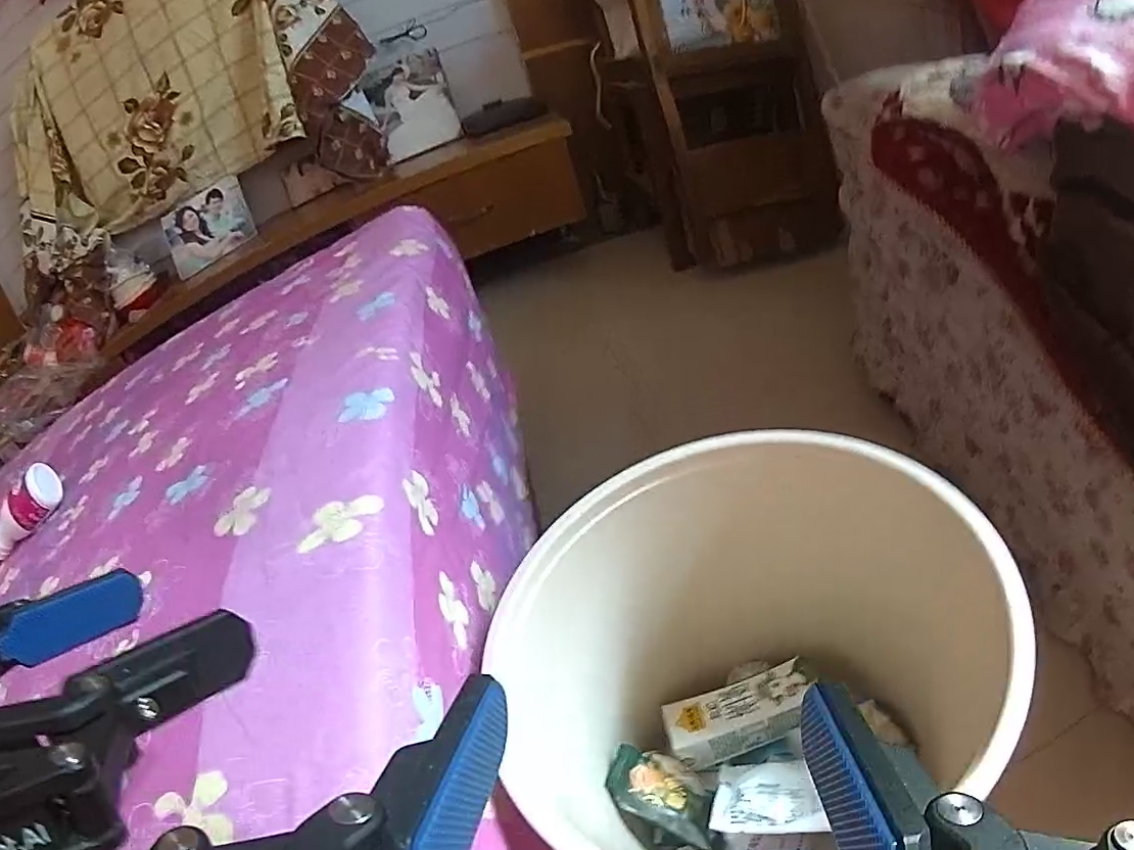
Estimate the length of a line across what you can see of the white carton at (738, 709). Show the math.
Physical size ≈ 5.2 cm
Endpoints: (729, 684), (753, 750)
Size in the image = √((753 - 729)² + (750 - 684)²) = 70 px
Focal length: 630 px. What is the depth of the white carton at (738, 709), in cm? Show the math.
Depth = focal length × physical size / size in the image = 630 × 5.2 / 70 = 46.8 cm
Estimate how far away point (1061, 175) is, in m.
0.31
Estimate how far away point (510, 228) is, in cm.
135.4
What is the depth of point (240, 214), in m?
1.22
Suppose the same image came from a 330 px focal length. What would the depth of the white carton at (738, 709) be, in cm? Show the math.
Depth = focal length × physical size / size in the image = 330 × 5.2 / 70 = 24.5 cm
